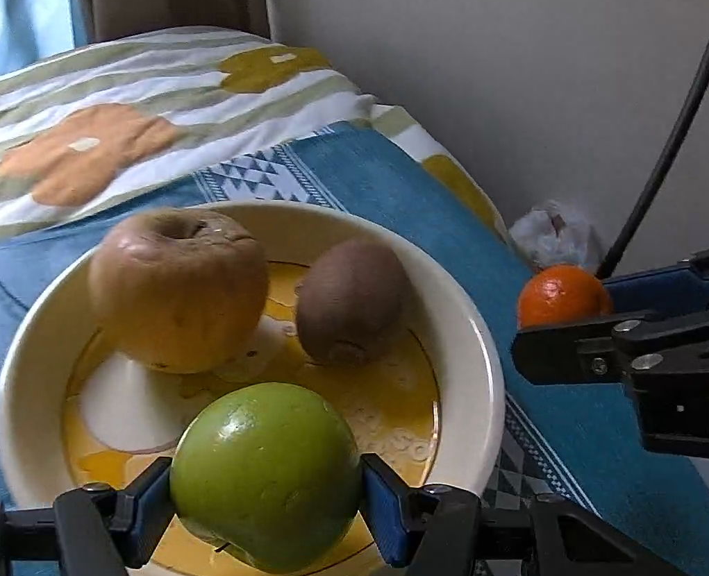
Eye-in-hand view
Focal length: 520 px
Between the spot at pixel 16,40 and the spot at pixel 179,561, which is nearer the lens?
The spot at pixel 179,561
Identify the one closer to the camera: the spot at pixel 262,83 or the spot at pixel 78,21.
The spot at pixel 262,83
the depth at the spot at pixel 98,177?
25.8 in
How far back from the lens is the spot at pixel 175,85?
33.8 in
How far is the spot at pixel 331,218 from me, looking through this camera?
10.1 in
